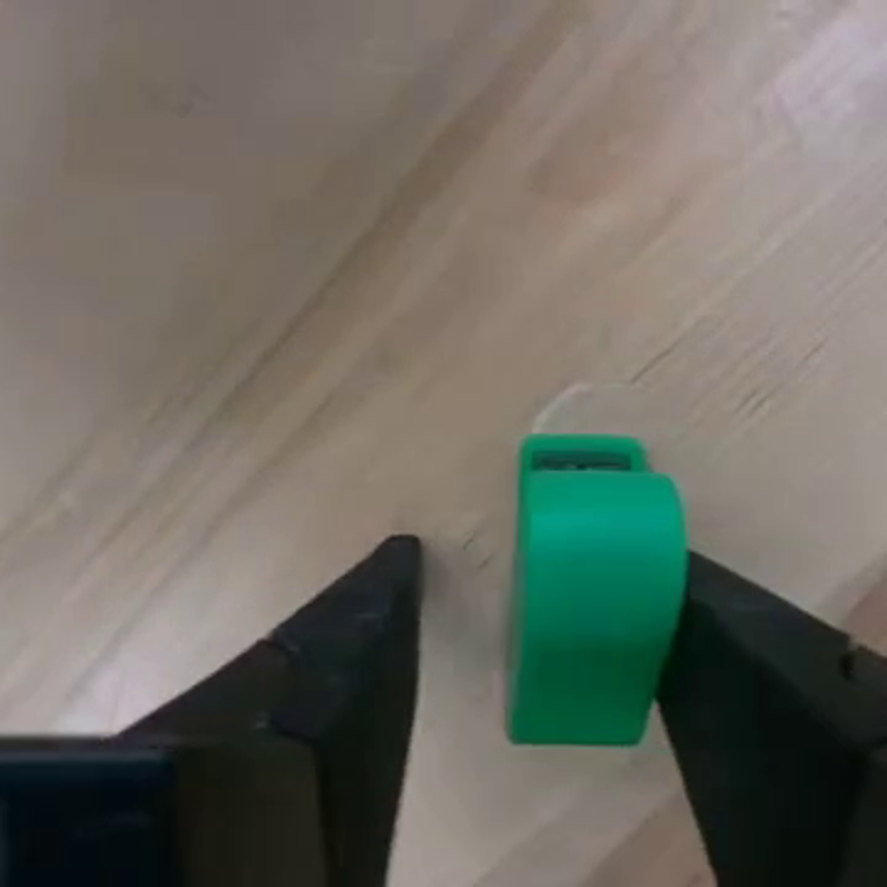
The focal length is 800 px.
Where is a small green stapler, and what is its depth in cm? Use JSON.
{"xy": [597, 592], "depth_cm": 8.0}
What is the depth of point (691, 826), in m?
0.119
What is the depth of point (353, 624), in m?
0.078
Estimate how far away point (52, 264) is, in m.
0.091
